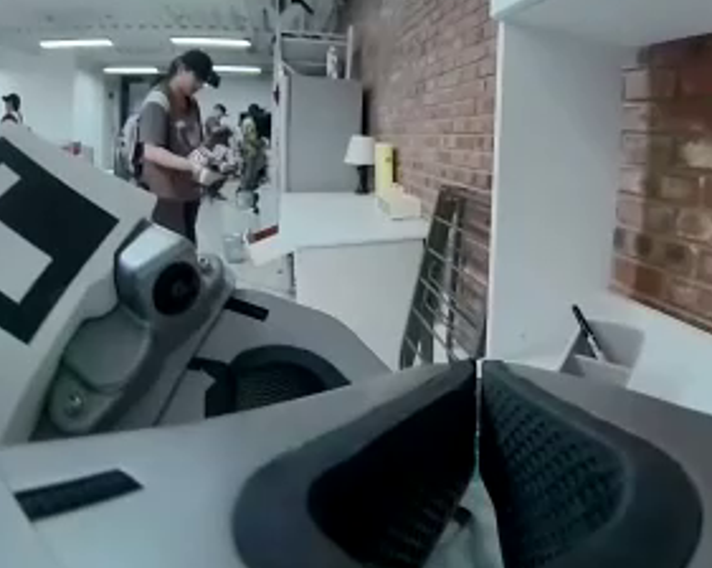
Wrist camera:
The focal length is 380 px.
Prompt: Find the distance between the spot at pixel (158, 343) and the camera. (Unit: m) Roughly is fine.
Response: roughly 0.12 m

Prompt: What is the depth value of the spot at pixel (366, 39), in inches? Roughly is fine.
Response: roughly 95 in

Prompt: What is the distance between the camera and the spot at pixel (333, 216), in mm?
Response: roughly 1770 mm

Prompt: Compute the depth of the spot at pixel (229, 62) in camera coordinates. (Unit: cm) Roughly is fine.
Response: roughly 432 cm

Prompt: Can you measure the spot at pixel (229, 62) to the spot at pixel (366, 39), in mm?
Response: roughly 2679 mm

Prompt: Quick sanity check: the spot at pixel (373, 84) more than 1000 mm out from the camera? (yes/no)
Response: yes

